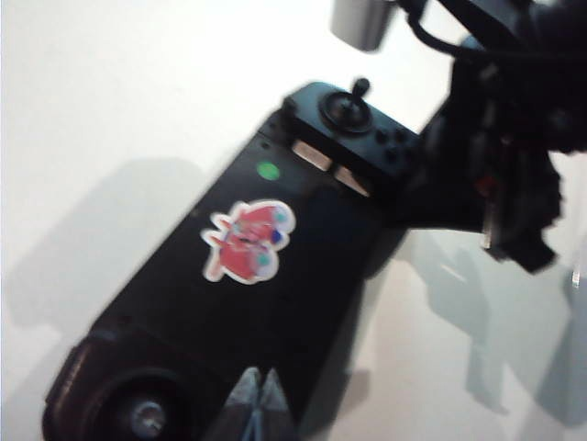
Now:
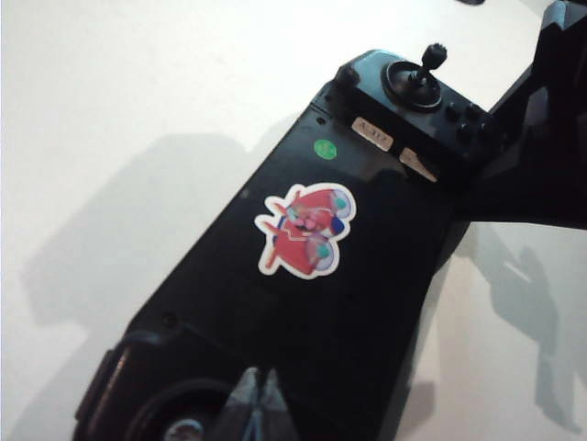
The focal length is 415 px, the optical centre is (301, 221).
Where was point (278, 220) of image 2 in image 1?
[224, 235]
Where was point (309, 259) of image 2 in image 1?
[250, 267]
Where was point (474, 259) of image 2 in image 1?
[412, 262]
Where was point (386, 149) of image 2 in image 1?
[324, 168]
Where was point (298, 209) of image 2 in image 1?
[242, 224]
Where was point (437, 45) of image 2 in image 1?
[363, 80]
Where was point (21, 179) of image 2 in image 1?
[4, 201]
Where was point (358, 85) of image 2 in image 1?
[297, 115]
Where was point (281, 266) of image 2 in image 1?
[225, 274]
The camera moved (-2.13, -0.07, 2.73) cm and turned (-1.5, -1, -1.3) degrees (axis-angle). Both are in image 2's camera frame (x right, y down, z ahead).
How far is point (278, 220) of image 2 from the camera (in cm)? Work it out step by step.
Same point in image 1: (224, 235)
Lens distortion: small
With the camera's turn undone = (224, 235) rotated by (1.5, 1, 1.3) degrees = (231, 222)
Shift in x = 231 - 278 = -47 px
Pixels from centre = 231 - 301 = -70 px
Depth = (focal length * move right - pixels from centre * move ahead) / shift = (415 * (-2.13) - (-70) * 2.73) / (-47) = (-883.95 - (-191.1)) / (-47) = -692.85 / (-47) = 14.7 cm
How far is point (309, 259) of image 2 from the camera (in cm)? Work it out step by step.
Same point in image 1: (250, 267)
Lens distortion: small
With the camera's turn undone = (250, 267) rotated by (1.5, 1, 1.3) degrees = (257, 255)
Shift in x = 257 - 309 = -52 px
Pixels from centre = 257 - 301 = -44 px
Depth = (focal length * move right - pixels from centre * move ahead) / shift = (415 * (-2.13) - (-44) * 2.73) / (-52) = (-883.95 - (-120.12)) / (-52) = -763.83 / (-52) = 14.7 cm
